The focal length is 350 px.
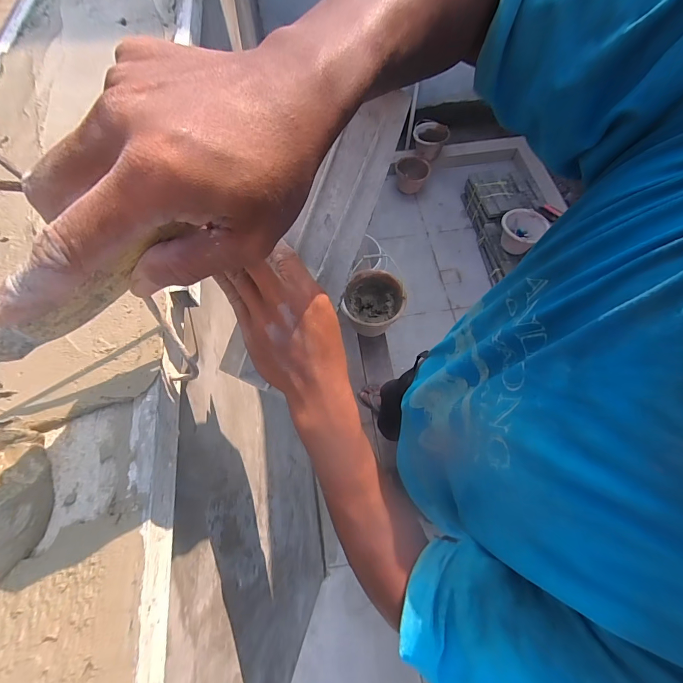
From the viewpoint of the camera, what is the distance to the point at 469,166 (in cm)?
211.8

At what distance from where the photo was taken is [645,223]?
19.5cm

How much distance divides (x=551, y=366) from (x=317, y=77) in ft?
0.688

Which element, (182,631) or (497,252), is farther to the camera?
(497,252)

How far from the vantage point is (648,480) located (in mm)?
166

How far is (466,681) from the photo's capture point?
0.240 meters

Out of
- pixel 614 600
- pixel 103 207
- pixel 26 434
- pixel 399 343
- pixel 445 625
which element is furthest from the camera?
pixel 399 343

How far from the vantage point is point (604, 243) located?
8.40 inches

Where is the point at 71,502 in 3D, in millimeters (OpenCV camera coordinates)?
(-167, 99, 213)

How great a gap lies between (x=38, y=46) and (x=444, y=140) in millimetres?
2149

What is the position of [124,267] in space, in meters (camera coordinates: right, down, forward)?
(-0.099, -0.034, 0.157)

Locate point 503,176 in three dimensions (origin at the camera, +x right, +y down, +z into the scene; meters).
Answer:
(0.962, -0.981, 2.050)

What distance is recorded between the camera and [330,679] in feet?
4.315

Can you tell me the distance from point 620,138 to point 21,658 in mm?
451

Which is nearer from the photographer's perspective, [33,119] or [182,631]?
[182,631]

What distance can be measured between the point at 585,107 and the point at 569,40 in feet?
0.129

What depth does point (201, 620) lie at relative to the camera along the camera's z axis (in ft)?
0.962

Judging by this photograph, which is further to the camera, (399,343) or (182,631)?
(399,343)

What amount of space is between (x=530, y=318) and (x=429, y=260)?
1.894 metres

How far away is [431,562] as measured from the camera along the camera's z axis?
0.921 ft

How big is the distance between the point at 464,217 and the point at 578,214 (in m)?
2.078

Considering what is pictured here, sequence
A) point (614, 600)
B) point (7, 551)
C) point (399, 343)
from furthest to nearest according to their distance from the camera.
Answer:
1. point (399, 343)
2. point (7, 551)
3. point (614, 600)

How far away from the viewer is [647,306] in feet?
0.580
